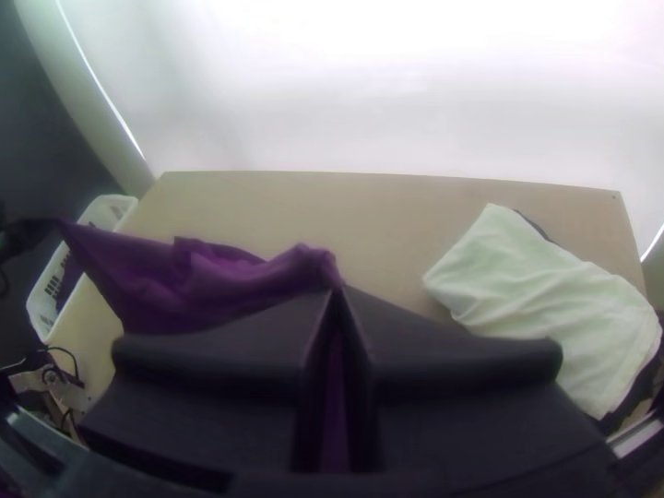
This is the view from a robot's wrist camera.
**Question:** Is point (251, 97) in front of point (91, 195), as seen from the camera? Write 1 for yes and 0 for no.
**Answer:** 1

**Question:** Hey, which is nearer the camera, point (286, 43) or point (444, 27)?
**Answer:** Point (444, 27)

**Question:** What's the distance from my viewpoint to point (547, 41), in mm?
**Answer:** About 360 mm

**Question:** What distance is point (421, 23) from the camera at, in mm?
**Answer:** About 434 mm

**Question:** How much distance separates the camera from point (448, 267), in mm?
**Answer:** About 397 mm

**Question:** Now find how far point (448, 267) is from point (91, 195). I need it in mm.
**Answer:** About 1876 mm

